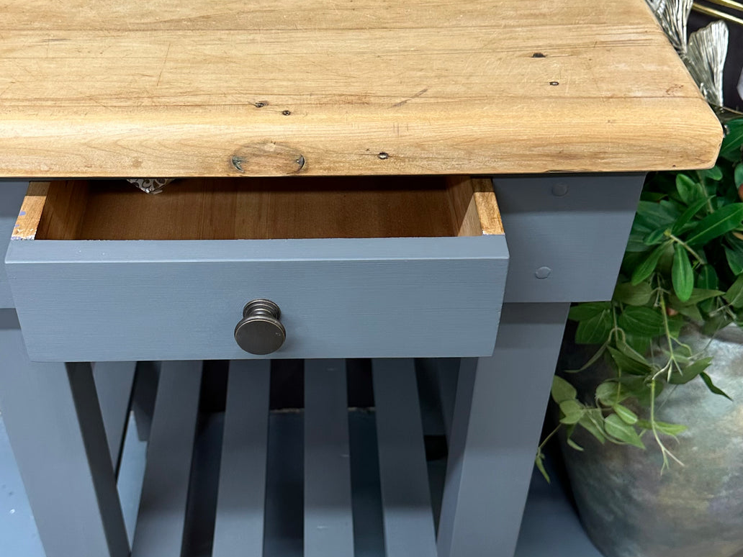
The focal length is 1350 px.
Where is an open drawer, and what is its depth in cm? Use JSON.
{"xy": [258, 263], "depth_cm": 87.3}
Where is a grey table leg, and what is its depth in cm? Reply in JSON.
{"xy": [491, 473], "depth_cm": 113.2}
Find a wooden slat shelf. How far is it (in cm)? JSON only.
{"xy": [259, 540], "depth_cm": 132.4}
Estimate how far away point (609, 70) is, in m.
0.917
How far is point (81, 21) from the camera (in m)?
0.966
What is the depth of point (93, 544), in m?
1.177
